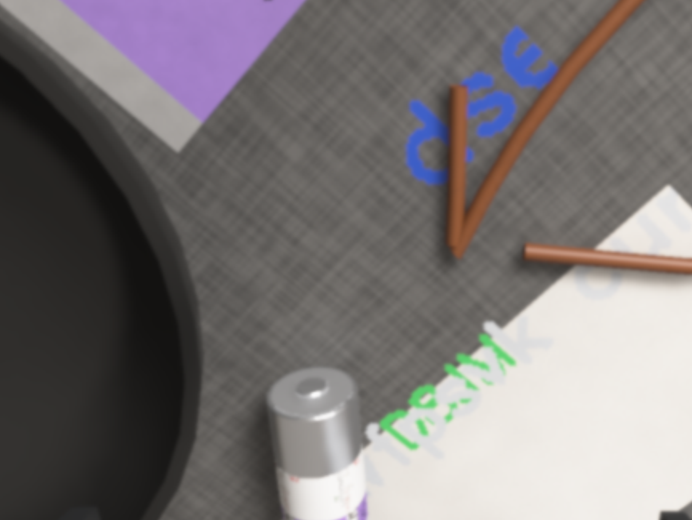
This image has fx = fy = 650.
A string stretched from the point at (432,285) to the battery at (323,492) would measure 5.3 cm.
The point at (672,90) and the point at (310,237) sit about 8.4 cm from each other.
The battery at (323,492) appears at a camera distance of 15.3 cm.
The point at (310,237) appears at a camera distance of 15.1 cm.
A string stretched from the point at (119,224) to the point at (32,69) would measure 4.8 cm.
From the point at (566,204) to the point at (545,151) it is 1.3 cm.
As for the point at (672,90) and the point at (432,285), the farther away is the point at (432,285).
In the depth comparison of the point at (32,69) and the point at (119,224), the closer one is the point at (32,69).
